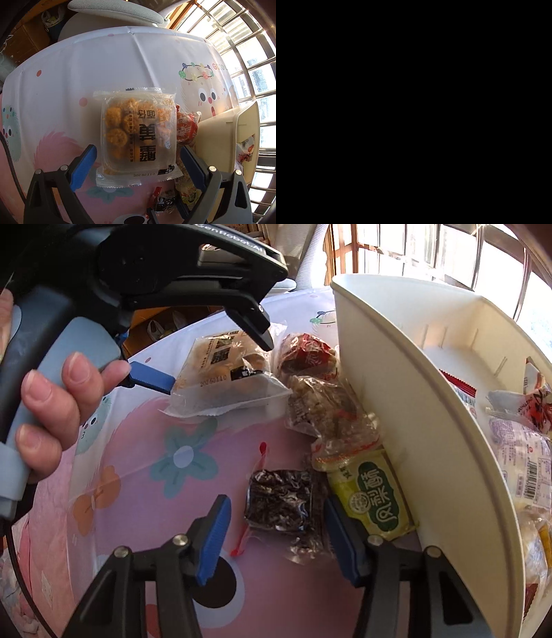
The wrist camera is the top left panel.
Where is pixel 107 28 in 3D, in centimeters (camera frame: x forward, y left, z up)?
(15.2, 6.0, 17.9)

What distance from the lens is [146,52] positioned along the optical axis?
0.542ft

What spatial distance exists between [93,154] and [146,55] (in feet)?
0.564

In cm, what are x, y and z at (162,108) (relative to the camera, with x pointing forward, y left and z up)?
(11.4, -2.7, 0.8)

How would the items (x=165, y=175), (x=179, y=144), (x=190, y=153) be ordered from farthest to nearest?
(x=179, y=144), (x=165, y=175), (x=190, y=153)

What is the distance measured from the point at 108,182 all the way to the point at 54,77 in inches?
6.78

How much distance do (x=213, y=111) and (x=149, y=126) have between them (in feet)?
0.603

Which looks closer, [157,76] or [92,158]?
[92,158]

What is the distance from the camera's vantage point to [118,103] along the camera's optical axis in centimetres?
10.7

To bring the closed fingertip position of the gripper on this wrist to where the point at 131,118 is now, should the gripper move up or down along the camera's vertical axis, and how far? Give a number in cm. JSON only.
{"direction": "up", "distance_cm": 3.3}

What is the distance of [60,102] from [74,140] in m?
0.058

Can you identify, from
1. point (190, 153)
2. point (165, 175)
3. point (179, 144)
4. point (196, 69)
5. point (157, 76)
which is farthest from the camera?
point (196, 69)

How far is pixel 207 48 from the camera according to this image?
0.743 feet

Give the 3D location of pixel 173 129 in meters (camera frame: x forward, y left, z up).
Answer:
(0.113, -0.040, -0.014)

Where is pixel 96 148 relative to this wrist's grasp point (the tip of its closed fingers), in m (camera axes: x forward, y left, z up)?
(0.002, 0.055, -0.008)

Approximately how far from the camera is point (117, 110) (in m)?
0.104

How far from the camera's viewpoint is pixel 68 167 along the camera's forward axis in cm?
6.5

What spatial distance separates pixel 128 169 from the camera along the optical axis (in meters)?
0.099

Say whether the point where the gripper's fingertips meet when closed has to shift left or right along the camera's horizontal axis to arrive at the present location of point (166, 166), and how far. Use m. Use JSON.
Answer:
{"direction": "right", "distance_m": 0.032}

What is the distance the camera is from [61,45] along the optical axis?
126mm

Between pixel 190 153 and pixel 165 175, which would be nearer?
pixel 190 153

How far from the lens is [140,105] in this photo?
0.109 m

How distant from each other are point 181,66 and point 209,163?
0.612 feet

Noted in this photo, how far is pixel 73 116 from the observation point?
0.128 metres

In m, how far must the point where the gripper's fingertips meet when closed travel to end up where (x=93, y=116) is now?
0.069

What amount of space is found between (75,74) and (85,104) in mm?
53

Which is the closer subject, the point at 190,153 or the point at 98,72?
the point at 190,153
